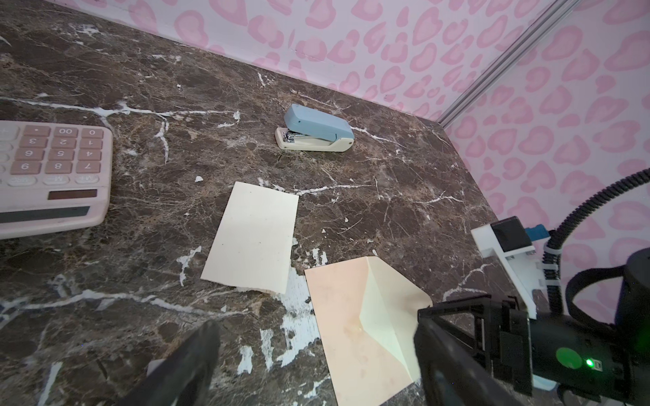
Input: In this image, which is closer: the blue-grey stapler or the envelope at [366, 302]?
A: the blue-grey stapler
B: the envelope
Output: B: the envelope
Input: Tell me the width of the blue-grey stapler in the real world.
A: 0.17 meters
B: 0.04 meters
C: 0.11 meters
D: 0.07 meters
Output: D: 0.07 meters
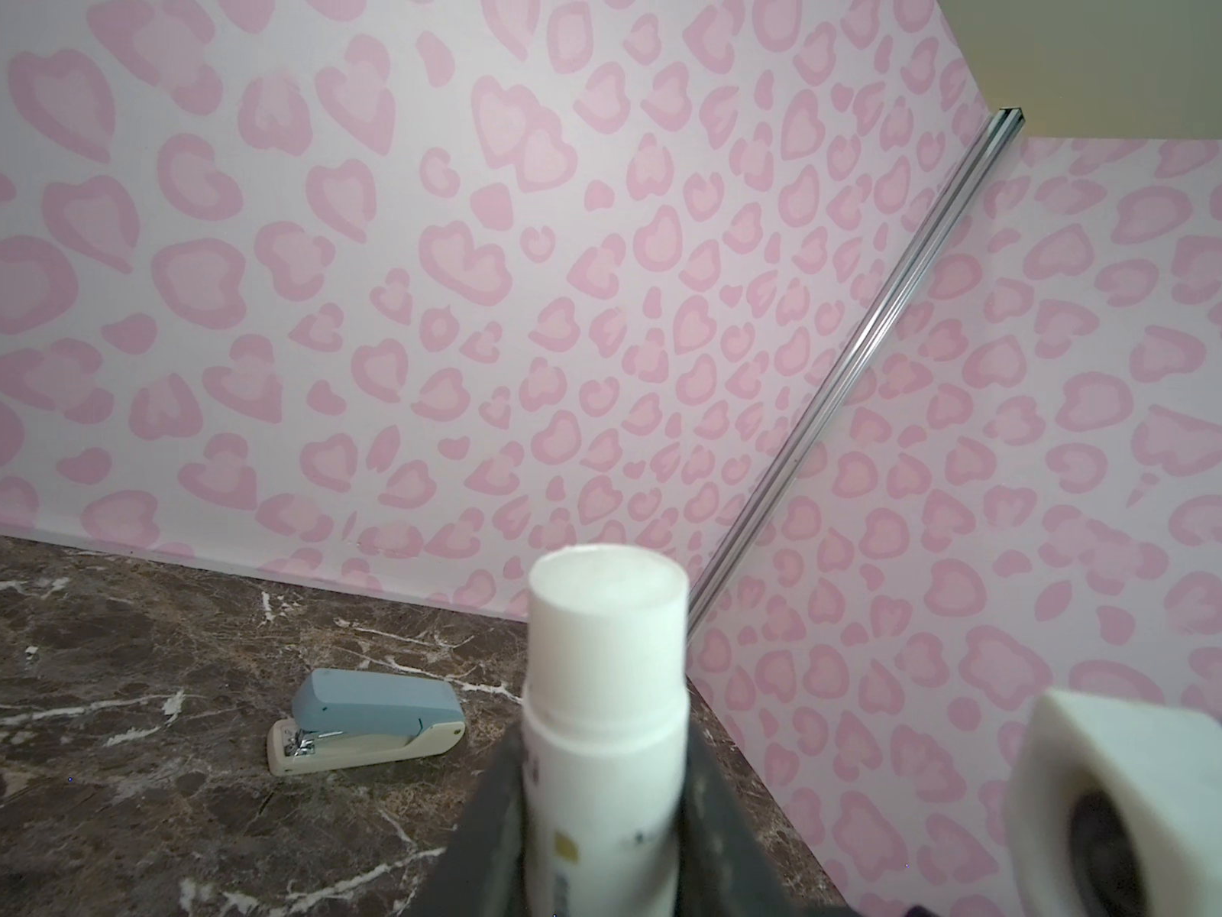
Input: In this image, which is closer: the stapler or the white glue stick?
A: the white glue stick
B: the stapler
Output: A: the white glue stick
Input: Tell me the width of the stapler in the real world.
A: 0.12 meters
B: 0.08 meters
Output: B: 0.08 meters
